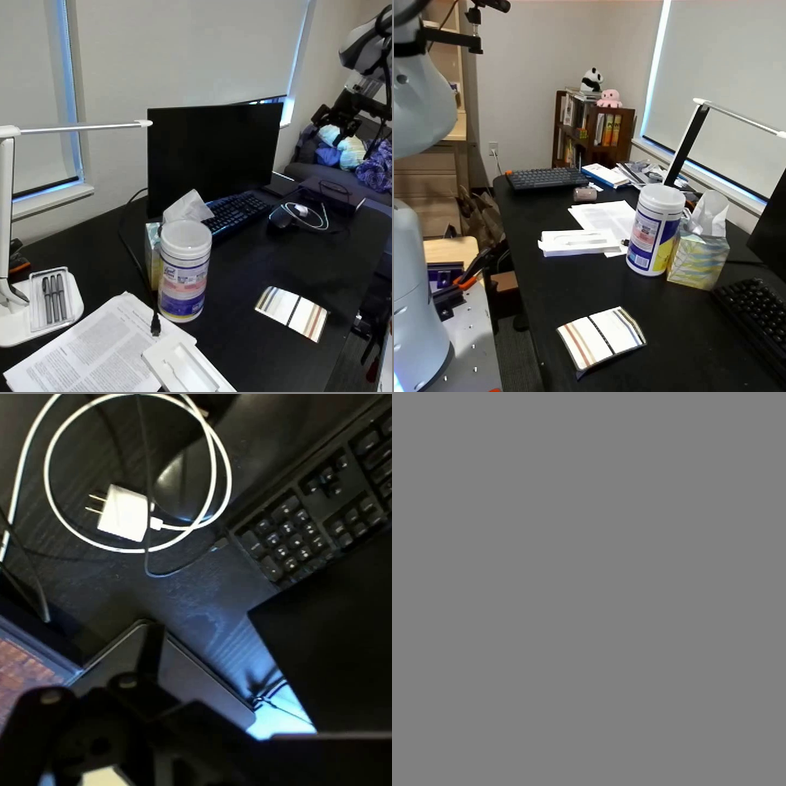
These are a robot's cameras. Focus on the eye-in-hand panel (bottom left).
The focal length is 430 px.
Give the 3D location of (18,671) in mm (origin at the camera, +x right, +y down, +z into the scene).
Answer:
(-174, 80, 431)

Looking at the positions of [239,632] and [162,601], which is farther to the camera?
[239,632]

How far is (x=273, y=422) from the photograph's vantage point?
0.389 metres

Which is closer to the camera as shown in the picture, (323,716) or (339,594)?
(323,716)

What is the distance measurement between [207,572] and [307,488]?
0.462ft

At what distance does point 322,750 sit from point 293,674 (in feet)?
0.936

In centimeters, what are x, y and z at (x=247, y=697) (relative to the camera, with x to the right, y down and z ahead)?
(7.3, 15.3, 61.5)

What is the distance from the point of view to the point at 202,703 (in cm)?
9.7

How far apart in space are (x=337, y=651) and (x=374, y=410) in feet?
0.811

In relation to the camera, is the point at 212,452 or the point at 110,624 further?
the point at 110,624

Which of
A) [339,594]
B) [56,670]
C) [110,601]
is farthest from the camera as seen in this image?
[110,601]

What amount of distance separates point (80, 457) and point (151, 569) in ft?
0.447

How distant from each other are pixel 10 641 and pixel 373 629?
0.325 meters

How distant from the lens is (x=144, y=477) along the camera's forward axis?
0.421 metres

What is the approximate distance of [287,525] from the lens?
45.7 cm

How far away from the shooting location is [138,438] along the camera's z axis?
40.4cm

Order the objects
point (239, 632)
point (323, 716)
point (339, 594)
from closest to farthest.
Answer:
point (323, 716) → point (339, 594) → point (239, 632)

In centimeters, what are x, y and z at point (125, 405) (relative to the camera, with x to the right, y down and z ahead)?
(-6.2, -16.3, 38.8)

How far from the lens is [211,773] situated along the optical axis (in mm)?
78

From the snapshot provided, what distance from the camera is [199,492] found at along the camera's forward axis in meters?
0.411

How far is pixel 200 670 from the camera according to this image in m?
0.562

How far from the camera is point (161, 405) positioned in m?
0.395

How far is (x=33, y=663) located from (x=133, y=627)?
117 mm
